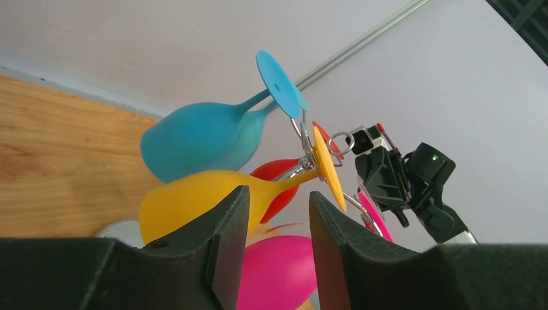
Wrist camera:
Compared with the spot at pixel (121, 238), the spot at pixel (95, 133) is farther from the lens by 9.3 cm.
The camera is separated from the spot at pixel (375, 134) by 50.0 cm.
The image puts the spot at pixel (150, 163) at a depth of 31.2 cm.
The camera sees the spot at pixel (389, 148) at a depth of 89.4 cm.
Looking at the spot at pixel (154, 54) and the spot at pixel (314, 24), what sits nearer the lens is the spot at pixel (154, 54).
